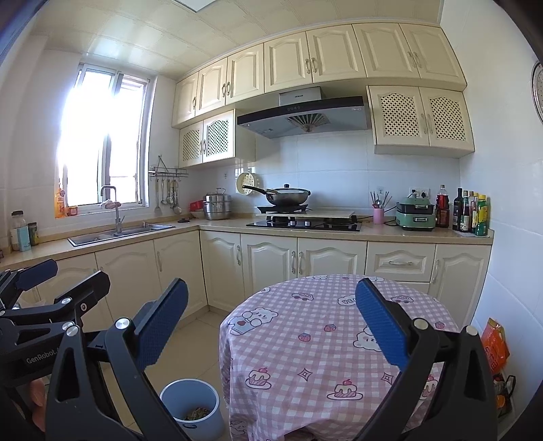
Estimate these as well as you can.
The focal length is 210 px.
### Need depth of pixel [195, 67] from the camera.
about 5.4 feet

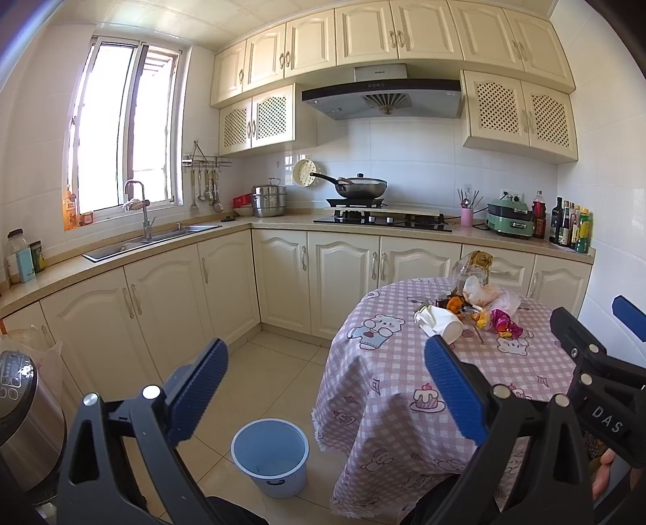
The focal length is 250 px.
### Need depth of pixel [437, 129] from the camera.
about 4.5 feet

